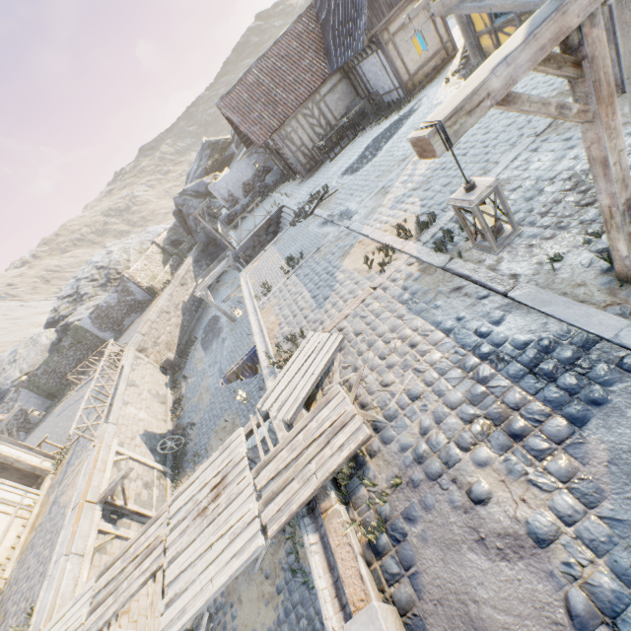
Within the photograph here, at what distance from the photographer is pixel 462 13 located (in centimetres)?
687

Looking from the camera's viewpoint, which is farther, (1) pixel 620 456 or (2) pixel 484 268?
(2) pixel 484 268

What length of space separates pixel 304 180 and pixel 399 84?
22.1 ft

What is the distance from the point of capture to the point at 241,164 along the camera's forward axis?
2327cm

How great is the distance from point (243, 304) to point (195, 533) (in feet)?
58.5

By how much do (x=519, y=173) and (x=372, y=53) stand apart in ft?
41.2

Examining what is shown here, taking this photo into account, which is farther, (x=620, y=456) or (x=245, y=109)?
(x=245, y=109)

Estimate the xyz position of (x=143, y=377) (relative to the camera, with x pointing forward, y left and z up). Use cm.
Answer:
(1933, 1054, -378)

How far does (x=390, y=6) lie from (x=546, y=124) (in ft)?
37.1

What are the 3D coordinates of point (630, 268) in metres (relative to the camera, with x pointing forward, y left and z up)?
(3.42, -3.41, 0.51)

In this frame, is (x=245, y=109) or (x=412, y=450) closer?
(x=412, y=450)

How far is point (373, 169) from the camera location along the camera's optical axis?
1193 cm

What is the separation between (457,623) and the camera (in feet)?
9.09

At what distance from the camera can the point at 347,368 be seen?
5.81m

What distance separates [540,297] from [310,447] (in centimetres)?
385

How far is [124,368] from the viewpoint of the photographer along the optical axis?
1836 cm

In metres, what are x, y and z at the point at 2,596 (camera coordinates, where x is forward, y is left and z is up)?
(9.35, 9.28, -8.34)

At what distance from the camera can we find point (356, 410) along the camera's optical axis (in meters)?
5.01

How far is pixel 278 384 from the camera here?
260 inches

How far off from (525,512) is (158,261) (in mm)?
34132

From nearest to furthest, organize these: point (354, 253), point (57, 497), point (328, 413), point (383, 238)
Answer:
1. point (328, 413)
2. point (383, 238)
3. point (354, 253)
4. point (57, 497)

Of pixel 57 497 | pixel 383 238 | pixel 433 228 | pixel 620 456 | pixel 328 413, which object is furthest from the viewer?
pixel 57 497

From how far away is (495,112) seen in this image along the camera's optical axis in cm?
836
